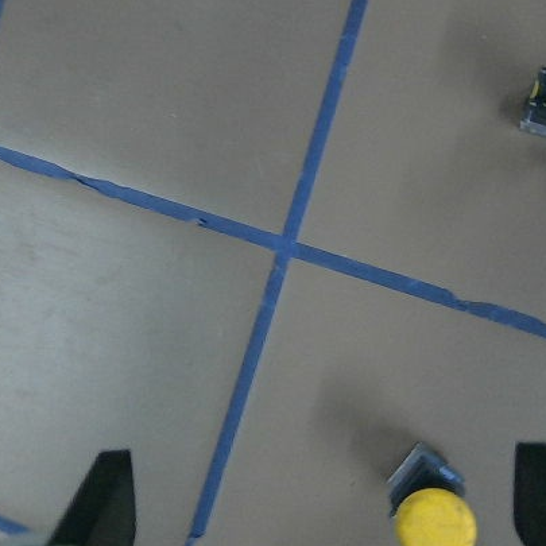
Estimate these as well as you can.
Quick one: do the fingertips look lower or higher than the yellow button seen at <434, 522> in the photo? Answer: higher
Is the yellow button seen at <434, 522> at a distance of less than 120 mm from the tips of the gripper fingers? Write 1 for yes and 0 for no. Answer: 0
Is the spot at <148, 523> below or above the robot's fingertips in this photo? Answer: below
